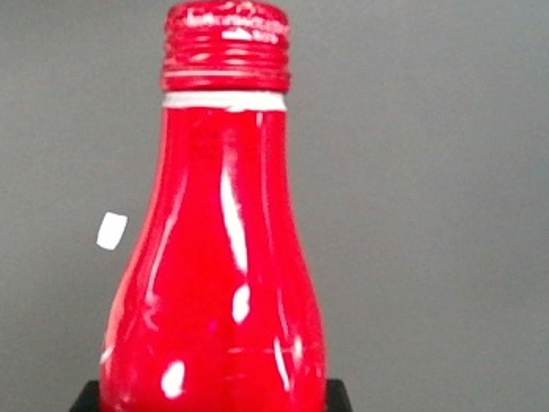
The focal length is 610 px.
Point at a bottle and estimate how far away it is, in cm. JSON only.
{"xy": [211, 406], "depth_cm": 11.8}
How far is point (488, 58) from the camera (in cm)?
49.4
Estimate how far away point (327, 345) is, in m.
0.53
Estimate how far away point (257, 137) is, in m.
0.13
